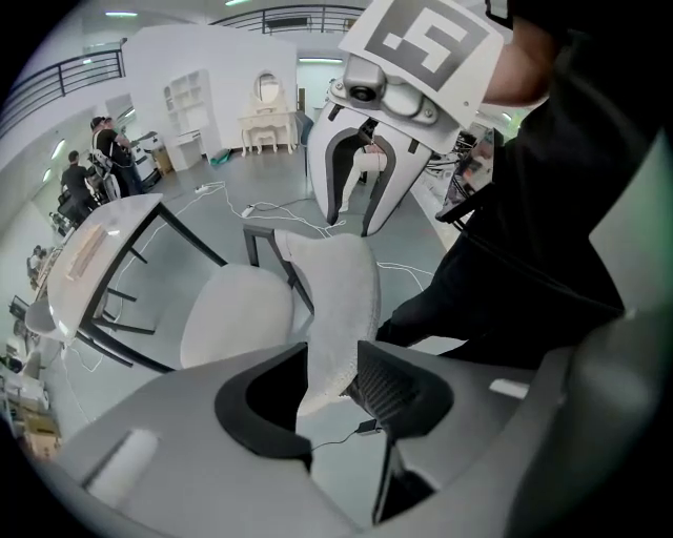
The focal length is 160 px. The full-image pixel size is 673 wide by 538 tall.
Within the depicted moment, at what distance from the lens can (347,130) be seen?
0.10 meters

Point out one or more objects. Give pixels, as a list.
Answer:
- backrest (342, 298)

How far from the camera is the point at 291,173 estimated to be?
2019 millimetres

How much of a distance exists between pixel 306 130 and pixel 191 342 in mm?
2218

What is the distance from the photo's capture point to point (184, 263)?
42.98 inches

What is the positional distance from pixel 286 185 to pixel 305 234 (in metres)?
0.94

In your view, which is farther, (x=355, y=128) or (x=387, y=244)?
(x=387, y=244)

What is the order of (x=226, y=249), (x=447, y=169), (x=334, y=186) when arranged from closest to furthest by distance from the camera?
(x=334, y=186), (x=226, y=249), (x=447, y=169)

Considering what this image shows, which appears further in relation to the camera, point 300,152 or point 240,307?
point 300,152

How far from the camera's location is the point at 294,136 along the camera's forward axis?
8.266ft

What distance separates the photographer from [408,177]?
0.366 ft

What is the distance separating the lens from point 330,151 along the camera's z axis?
0.12 m

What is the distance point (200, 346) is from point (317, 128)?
653 millimetres

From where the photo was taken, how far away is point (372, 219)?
0.455ft

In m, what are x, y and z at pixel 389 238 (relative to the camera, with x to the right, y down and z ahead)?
(0.526, -0.249, 1.388)

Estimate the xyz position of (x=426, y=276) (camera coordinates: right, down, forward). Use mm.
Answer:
(764, 95, 1171)

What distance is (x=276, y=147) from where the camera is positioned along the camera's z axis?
8.479ft

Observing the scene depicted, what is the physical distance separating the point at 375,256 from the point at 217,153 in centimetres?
364.5
